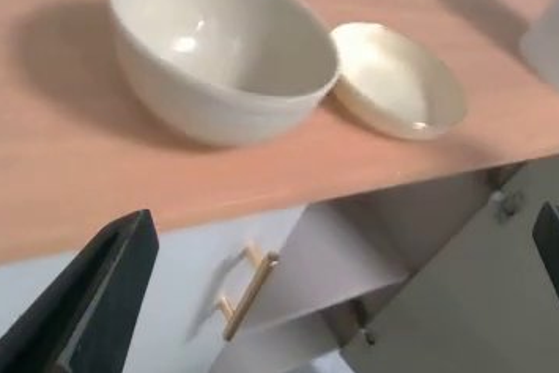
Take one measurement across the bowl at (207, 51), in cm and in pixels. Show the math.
Real size ≈ 13.6 cm
Opposite edges: (117, 51), (336, 51)
Size in the image = 336 - 117 = 219 px
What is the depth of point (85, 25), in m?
0.333
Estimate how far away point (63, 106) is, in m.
0.278
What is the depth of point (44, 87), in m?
0.282
